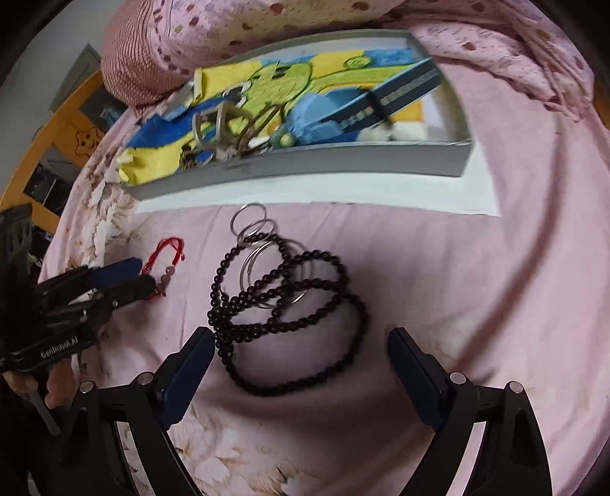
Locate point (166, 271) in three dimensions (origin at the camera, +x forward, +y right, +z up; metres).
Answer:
(0.177, -0.115, -0.005)

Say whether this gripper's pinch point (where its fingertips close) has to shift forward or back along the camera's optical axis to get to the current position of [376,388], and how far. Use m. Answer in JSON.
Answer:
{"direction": "back", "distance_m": 0.026}

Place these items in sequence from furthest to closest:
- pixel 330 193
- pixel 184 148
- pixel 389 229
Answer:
pixel 184 148 > pixel 330 193 > pixel 389 229

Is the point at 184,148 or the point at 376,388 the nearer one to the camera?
the point at 376,388

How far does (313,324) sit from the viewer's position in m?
0.127

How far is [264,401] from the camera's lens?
0.385ft

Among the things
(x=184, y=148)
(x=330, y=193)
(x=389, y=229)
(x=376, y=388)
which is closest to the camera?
(x=376, y=388)

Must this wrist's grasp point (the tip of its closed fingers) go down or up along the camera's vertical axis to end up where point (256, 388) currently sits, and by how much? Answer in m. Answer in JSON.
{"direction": "down", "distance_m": 0.036}

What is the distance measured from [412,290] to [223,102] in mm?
321

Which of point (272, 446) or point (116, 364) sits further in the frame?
point (116, 364)

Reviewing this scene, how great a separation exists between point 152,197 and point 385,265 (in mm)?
253

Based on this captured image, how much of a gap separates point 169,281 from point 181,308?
2.8 centimetres

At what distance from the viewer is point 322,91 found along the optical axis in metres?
0.196

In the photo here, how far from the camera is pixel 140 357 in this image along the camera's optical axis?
0.514ft

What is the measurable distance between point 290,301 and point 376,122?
0.380 ft

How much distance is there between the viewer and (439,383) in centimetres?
6.4

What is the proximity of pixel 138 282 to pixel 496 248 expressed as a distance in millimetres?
246

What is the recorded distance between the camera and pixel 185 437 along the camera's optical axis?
118 mm

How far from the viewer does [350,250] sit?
13.6cm

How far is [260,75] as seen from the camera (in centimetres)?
25.0

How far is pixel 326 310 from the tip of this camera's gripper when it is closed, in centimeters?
1.7

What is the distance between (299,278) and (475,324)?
0.344 feet

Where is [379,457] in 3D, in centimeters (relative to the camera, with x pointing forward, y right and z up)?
(8.5, 4.0, -9.8)

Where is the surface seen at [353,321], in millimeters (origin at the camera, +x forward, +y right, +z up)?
(121, 28, -30)

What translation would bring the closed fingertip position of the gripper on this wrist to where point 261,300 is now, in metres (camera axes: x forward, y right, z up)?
(0.011, -0.025, 0.016)

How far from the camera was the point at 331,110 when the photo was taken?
0.140m
